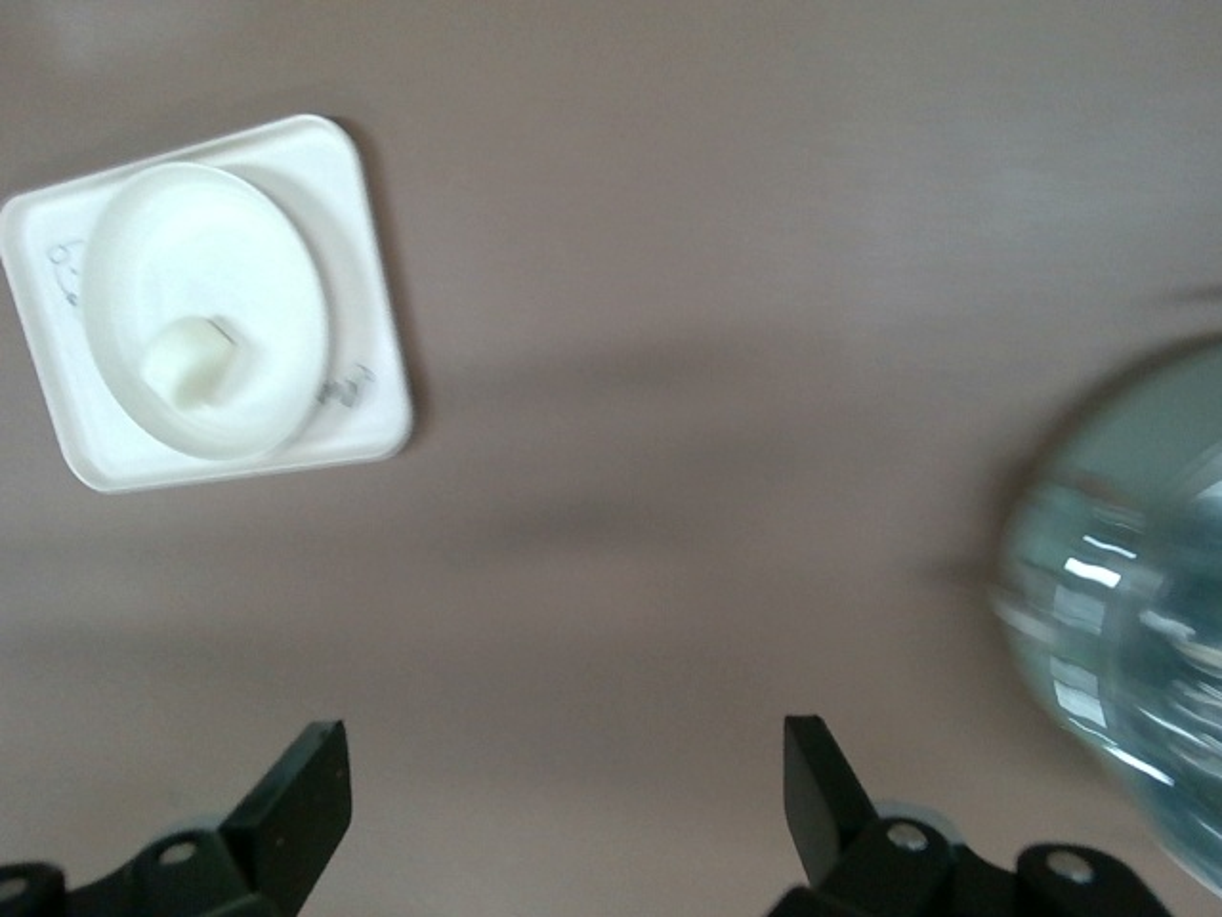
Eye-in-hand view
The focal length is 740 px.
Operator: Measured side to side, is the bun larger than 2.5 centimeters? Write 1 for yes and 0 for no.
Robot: 1
